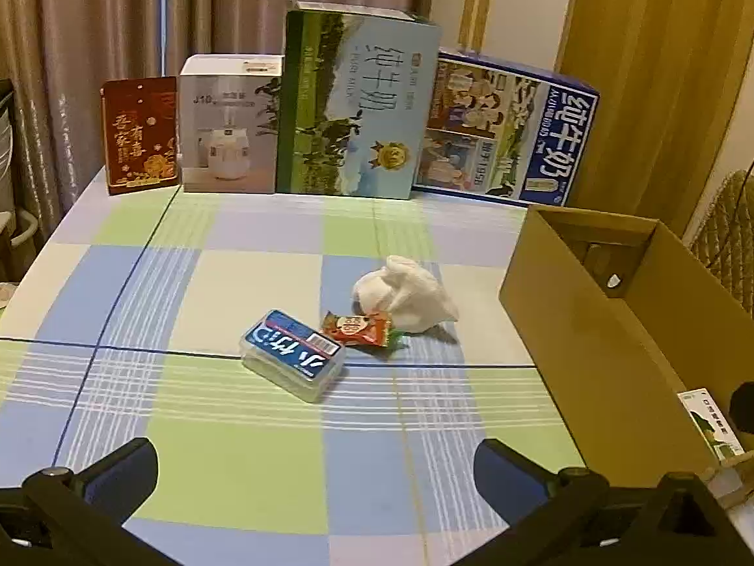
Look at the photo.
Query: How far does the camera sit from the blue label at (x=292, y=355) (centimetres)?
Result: That's 39.9 centimetres.
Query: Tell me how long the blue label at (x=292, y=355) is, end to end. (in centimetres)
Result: It comes to about 7.1 centimetres.
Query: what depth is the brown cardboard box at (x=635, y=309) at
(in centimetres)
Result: About 53.5 centimetres.
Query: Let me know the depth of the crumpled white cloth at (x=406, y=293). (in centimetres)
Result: It's about 44.1 centimetres away.
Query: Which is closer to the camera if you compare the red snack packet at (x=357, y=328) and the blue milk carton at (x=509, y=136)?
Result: The red snack packet.
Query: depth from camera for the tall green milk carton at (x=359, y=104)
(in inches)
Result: 22.5 inches or so.
